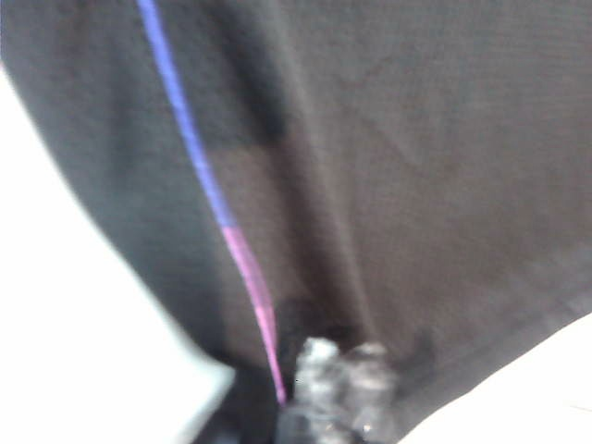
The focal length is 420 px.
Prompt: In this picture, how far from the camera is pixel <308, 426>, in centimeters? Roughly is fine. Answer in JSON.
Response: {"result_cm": 8}

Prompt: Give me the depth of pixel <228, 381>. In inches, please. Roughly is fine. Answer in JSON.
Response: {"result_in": 4}

